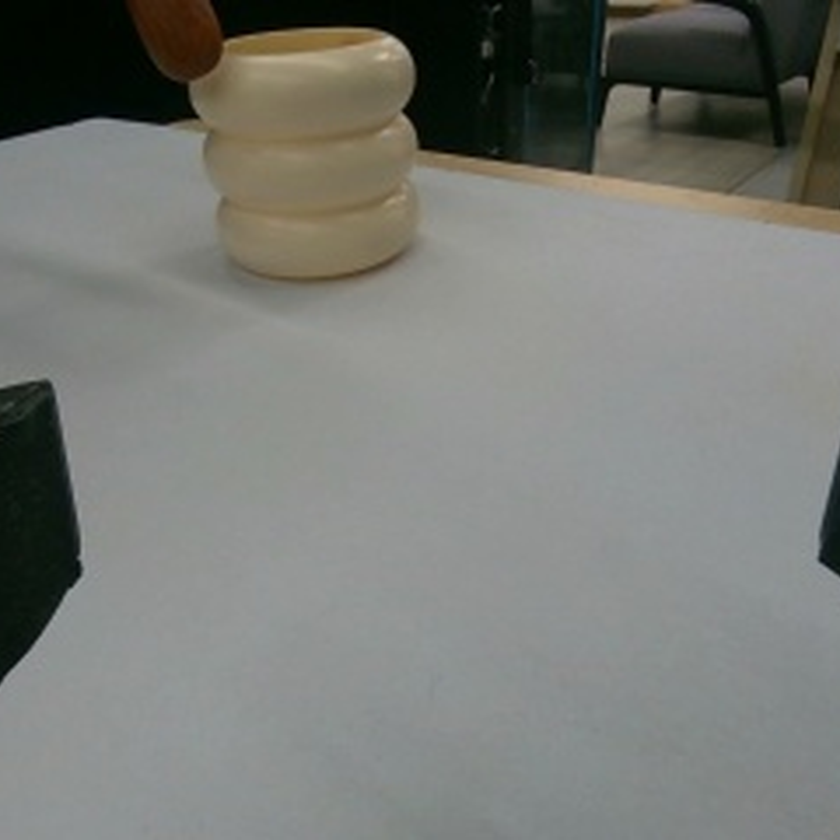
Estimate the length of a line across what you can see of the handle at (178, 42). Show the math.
Physical size ≈ 3.2 cm
Edges: (141, 42), (222, 42)
Size in the image = 222 - 141 = 81 px
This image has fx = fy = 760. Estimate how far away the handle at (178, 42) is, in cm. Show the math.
Depth = focal length * physical size / size in the image = 760 * 3.2 / 81 = 30.0 cm
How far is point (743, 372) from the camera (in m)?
0.273
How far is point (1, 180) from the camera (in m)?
0.564
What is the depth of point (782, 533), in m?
0.204
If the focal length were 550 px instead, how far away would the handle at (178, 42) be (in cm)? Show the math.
Depth = focal length * physical size / size in the image = 550 * 3.2 / 81 = 21.7 cm
